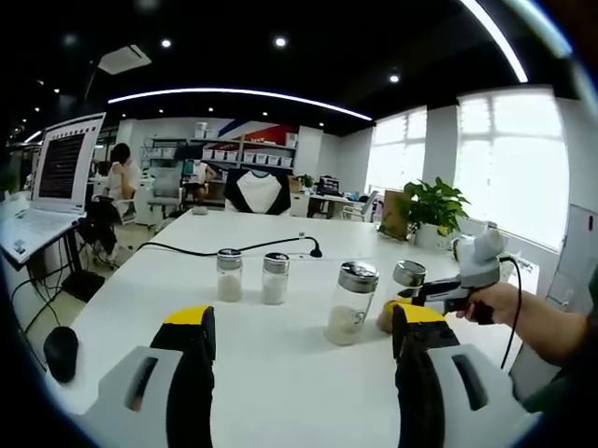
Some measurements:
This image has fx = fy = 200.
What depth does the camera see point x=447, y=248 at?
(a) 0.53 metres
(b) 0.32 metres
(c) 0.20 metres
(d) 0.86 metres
d
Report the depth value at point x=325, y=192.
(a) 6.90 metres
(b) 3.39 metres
b
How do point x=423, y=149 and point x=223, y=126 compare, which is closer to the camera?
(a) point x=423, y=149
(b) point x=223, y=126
a
